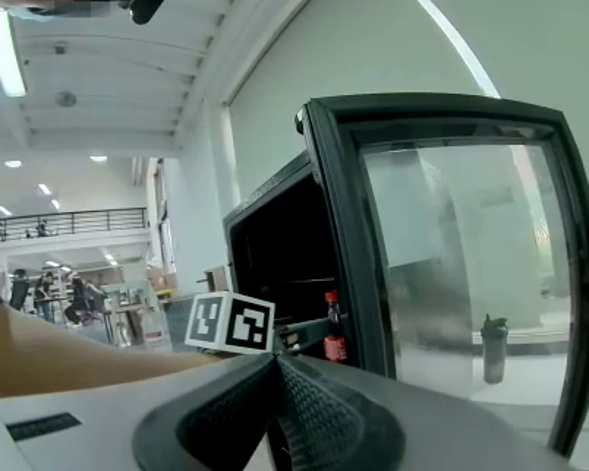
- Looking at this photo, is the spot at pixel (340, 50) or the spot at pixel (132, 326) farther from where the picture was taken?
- the spot at pixel (132, 326)
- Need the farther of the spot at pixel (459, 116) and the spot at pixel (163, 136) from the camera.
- the spot at pixel (163, 136)
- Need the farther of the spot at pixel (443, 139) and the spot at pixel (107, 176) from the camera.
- the spot at pixel (107, 176)
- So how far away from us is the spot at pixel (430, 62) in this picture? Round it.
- 0.72 metres
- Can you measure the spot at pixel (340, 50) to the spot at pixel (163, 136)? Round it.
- 2.62 metres
